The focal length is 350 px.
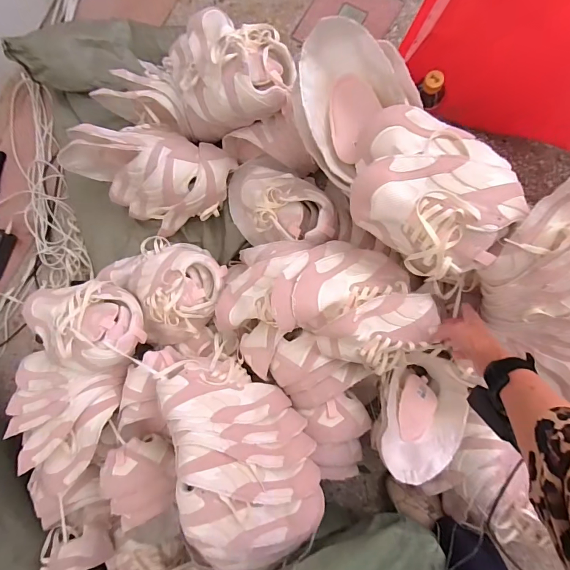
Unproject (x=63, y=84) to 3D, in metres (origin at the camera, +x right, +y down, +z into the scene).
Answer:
(-0.524, -0.476, 0.841)

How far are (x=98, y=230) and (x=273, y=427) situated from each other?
2.141 feet

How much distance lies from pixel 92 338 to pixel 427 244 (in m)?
0.56

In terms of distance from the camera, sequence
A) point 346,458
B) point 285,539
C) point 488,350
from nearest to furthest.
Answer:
point 488,350, point 285,539, point 346,458

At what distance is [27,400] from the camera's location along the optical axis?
2.182 ft

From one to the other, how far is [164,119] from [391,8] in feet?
1.88

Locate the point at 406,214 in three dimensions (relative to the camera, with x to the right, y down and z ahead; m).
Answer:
(0.161, -0.093, 0.463)

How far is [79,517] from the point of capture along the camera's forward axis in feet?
2.65

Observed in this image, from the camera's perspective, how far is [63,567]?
67.9 centimetres

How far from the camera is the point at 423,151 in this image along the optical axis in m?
0.46

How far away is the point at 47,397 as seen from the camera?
655 millimetres

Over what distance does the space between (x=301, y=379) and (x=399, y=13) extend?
83.1cm

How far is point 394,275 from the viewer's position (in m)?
0.57

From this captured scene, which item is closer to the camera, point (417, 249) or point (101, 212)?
point (417, 249)

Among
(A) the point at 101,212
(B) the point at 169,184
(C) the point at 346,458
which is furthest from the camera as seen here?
(A) the point at 101,212

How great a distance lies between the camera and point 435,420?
65.5cm

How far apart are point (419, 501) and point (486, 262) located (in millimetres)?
543

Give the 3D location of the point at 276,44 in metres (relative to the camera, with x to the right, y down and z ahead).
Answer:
(-0.014, -0.418, 0.613)

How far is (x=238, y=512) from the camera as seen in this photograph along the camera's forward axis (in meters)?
0.52

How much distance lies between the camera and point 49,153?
2.983ft

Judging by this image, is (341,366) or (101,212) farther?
(101,212)

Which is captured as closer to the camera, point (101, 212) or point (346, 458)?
point (346, 458)

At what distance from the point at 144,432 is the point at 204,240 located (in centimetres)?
44.8
